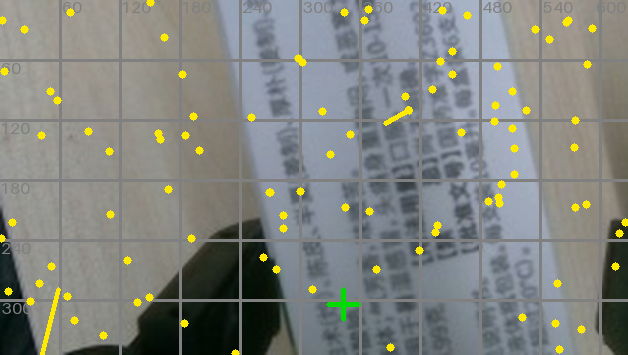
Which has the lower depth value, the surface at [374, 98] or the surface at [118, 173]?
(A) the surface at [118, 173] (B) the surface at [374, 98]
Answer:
(B) the surface at [374, 98]
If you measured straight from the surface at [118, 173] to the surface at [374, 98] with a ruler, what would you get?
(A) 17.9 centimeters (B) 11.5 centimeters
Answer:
(B) 11.5 centimeters
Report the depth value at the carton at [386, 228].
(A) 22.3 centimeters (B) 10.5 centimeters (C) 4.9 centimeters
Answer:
(C) 4.9 centimeters
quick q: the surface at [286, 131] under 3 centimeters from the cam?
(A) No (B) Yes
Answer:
(A) No
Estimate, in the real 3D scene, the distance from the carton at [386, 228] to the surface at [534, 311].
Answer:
1.6 centimeters.
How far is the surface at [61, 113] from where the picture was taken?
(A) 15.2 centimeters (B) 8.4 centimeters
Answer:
(A) 15.2 centimeters
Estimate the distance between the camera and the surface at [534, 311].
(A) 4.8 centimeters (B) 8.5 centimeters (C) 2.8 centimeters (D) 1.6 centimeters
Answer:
(A) 4.8 centimeters
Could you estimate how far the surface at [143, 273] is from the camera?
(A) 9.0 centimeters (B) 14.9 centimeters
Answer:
(B) 14.9 centimeters
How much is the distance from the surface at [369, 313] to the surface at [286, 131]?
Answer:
1.8 centimeters.
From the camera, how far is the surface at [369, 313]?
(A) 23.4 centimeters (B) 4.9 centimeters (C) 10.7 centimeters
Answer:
(B) 4.9 centimeters
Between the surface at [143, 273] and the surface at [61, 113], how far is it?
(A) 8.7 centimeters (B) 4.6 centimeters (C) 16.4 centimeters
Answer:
(B) 4.6 centimeters
